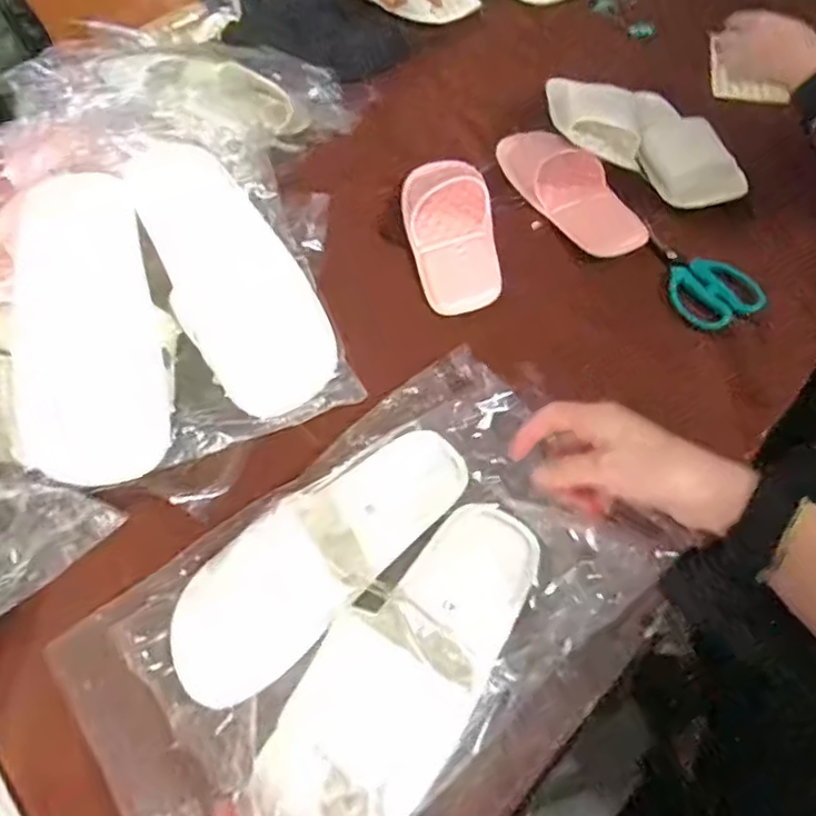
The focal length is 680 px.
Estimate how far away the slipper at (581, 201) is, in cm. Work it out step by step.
Opposite edges: (515, 133), (634, 251)
Real span parallel to the image plane ~ 19.2 cm
Apparent span = sqrt((634 - 515)**2 + (251 - 133)**2) = 168 px
Depth = focal length * real span / apparent span = 680 * 19.2 / 168 = 77.7 cm
